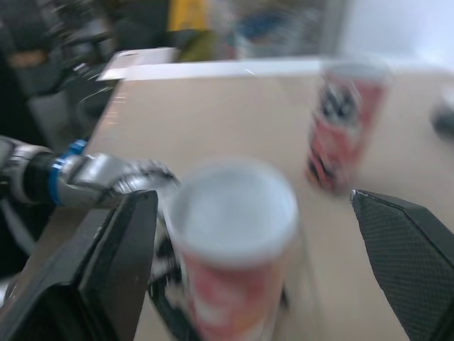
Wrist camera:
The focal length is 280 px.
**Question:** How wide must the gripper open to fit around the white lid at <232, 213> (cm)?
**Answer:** 7.0 centimetres

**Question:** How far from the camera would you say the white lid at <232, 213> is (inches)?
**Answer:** 6.1 inches

